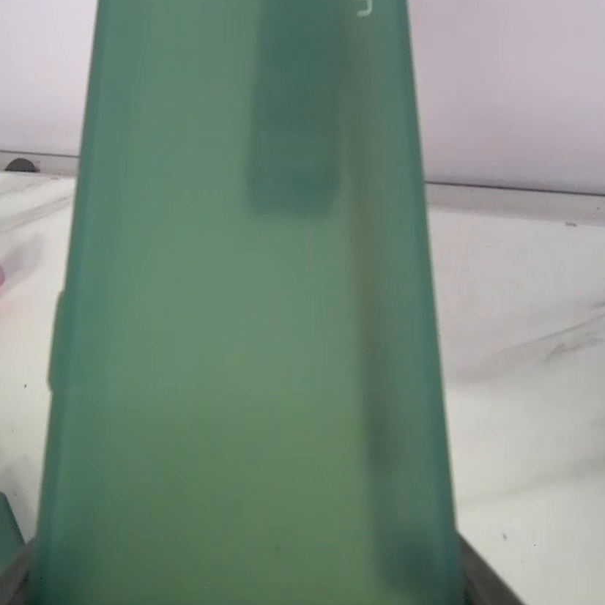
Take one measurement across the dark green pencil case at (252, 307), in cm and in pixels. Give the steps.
Actual size ≈ 6.9 cm
Endpoints: (58, 307), (433, 307)
Apparent size = 433 − 58 = 375 px
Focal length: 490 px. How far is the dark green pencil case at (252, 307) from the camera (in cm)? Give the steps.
Depth = focal length × actual size ÷ apparent size = 490 × 6.9 ÷ 375 = 9.0 cm
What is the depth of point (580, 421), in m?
0.224
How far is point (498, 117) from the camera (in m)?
0.265
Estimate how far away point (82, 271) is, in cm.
9.6
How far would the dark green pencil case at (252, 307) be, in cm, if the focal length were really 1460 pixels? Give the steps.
Depth = focal length × actual size ÷ apparent size = 1460 × 6.9 ÷ 375 = 26.9 cm
